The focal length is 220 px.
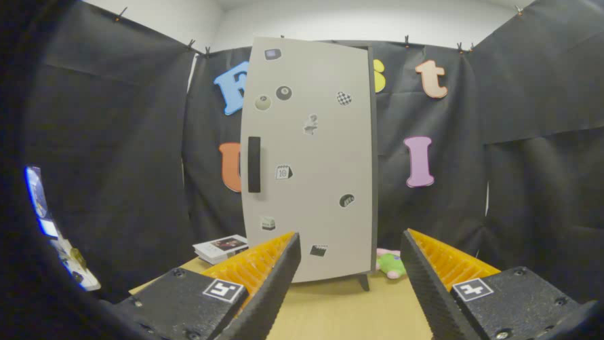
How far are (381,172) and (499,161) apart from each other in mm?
667

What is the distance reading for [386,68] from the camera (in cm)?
103.3

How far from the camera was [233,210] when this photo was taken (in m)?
1.178

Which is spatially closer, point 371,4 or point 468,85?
point 468,85

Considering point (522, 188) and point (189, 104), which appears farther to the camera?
point (189, 104)

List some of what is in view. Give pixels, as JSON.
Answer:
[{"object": "light wood counter", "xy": [347, 315]}]

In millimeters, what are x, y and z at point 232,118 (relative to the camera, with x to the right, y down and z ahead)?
(-412, -326, 1191)

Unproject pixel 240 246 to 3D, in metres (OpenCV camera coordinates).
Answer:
(-0.293, 0.398, 0.919)

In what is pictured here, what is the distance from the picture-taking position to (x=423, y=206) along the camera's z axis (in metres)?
1.018

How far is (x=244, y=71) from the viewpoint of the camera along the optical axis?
45.94 inches

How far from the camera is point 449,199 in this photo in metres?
0.975

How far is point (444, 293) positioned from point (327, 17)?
6.493 feet

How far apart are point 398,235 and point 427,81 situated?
101.2 centimetres

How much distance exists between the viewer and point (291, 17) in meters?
1.463

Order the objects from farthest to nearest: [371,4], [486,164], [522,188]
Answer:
[371,4] > [486,164] > [522,188]

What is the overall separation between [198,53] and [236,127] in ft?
2.373

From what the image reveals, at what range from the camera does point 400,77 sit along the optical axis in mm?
1021

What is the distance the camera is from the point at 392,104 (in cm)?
103.5
